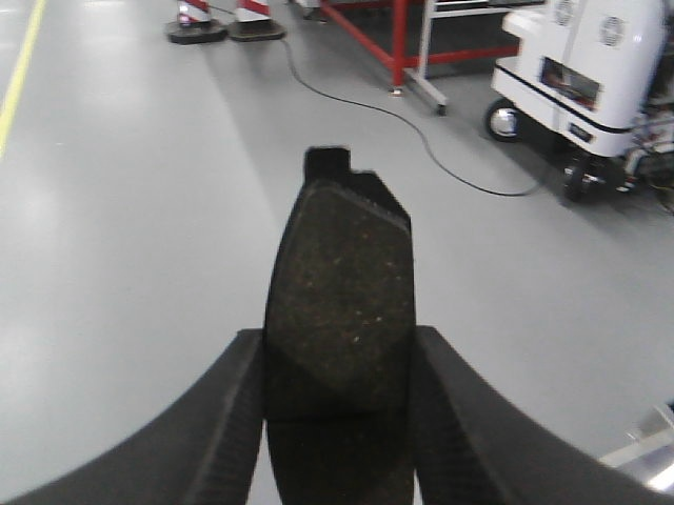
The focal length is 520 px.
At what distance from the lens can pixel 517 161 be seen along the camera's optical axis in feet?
7.223

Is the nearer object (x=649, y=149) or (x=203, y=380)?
(x=203, y=380)

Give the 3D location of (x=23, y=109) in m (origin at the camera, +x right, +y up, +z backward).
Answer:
(-1.478, 0.600, -2.480)

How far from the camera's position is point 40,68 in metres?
2.895

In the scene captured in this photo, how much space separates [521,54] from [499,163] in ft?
1.427

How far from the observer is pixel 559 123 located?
191.5 centimetres

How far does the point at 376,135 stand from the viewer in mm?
2386

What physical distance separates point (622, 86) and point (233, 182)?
138.4 centimetres

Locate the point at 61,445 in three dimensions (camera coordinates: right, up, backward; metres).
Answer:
(-0.611, -0.467, -1.167)

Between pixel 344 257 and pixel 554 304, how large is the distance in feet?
5.156

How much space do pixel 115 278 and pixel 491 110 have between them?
65.56 inches

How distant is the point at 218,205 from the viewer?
1.909m

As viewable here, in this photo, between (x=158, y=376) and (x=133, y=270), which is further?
(x=133, y=270)

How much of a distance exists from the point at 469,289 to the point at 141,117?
1.737 meters

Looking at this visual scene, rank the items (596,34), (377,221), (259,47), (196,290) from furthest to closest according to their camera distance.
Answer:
1. (259,47)
2. (596,34)
3. (196,290)
4. (377,221)

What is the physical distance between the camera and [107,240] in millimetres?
1734

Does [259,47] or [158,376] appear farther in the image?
[259,47]

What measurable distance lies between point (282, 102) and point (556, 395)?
1.902 metres

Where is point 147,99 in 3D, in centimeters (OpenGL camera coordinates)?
(-94.2, 68.7, -261.6)

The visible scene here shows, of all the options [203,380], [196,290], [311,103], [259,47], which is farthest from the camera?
[259,47]

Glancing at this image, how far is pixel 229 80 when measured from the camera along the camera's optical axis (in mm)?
2841

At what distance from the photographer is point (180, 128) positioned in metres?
2.383

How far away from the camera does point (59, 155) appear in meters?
2.158
